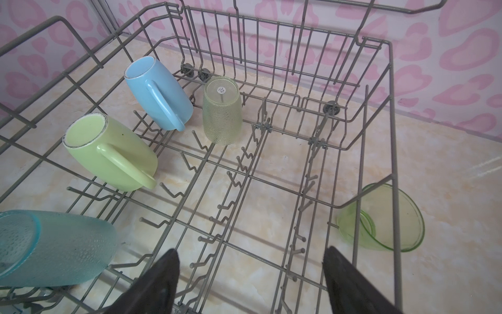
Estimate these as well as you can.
> open gripper how much for the blue mug seen at (x=161, y=96)? I need it in metres. Roughly is fine. Use a full sentence.
The real-world width of the blue mug seen at (x=161, y=96) is close to 0.07 m.
> How far do you reckon the yellow-green mug seen at (x=100, y=142) is from the blue mug seen at (x=161, y=96)? I need it in metres. Roughly is fine. Use a full sentence.
The blue mug seen at (x=161, y=96) lies at a distance from the yellow-green mug seen at (x=100, y=142) of about 0.11 m.
> the depth at the yellow-green mug seen at (x=100, y=142)? I need it in metres. Roughly is fine. Use a full sentence.
Along the camera's viewing axis, the yellow-green mug seen at (x=100, y=142) is 0.22 m out.
